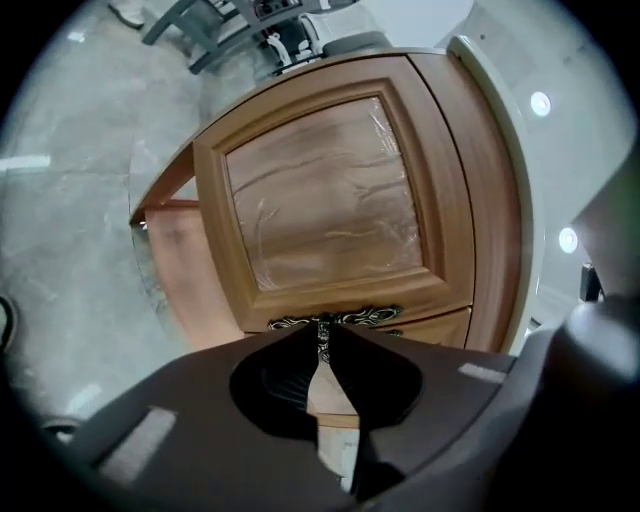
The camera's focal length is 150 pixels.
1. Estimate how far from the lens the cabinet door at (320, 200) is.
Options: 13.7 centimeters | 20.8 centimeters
13.7 centimeters
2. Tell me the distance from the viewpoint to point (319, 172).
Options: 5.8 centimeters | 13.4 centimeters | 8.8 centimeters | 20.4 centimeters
13.4 centimeters
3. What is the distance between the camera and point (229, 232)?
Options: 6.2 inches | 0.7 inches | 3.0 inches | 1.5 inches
6.2 inches
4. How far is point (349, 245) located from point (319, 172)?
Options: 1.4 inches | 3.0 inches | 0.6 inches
3.0 inches
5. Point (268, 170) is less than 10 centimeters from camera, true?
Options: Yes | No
No
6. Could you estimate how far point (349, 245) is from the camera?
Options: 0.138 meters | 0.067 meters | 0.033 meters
0.138 meters
